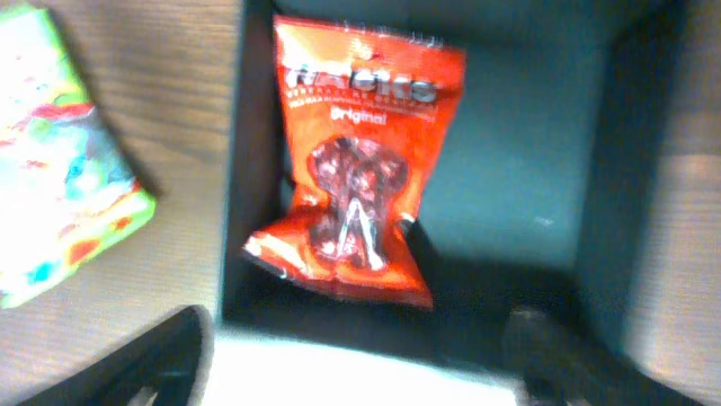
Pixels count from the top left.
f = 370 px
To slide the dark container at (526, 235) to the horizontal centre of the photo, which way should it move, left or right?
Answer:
Left
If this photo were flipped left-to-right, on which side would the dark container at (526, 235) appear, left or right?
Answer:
Left
